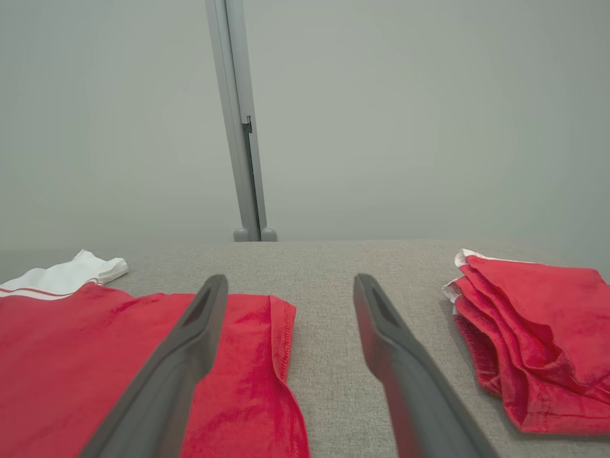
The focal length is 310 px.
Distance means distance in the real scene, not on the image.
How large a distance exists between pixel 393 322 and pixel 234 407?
16.7cm

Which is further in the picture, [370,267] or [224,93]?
[224,93]

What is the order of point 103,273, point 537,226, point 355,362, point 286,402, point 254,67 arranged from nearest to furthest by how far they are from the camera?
point 286,402 → point 355,362 → point 103,273 → point 254,67 → point 537,226

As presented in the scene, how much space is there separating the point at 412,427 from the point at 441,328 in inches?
9.97

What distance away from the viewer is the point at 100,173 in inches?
29.83

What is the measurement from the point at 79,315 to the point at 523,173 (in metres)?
0.833

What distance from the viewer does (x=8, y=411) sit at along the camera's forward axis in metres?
0.205

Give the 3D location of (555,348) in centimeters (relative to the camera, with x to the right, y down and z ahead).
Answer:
(16.1, 7.7, 20.3)

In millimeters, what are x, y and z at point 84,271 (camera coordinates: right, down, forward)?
(-292, 55, 387)

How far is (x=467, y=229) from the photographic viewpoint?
769 millimetres

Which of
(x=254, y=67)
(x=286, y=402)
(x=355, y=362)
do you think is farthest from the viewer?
(x=254, y=67)

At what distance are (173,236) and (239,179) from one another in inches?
9.89

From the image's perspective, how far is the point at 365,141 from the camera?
69.8 cm

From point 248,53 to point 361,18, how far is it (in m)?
0.221

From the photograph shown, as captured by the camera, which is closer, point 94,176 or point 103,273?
point 103,273

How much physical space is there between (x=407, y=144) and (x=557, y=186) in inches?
13.50

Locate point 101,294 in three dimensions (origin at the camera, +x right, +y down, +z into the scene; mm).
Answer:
(-220, 70, 316)

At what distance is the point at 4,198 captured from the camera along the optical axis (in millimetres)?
794

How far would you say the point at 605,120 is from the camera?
0.649 m

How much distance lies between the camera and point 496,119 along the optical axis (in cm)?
66.3

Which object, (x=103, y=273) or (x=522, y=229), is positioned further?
(x=522, y=229)

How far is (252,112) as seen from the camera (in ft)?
2.252

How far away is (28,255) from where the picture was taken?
0.468 metres
